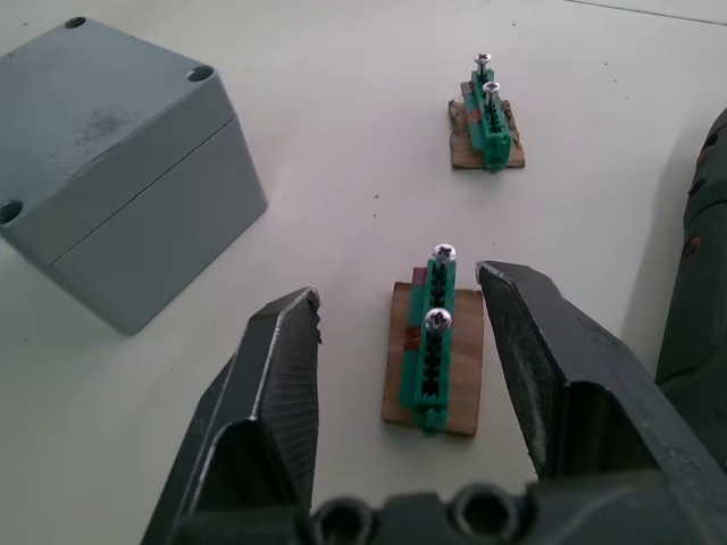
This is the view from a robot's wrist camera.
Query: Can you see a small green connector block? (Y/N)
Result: Y
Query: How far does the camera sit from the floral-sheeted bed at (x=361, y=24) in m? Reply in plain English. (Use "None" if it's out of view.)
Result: None
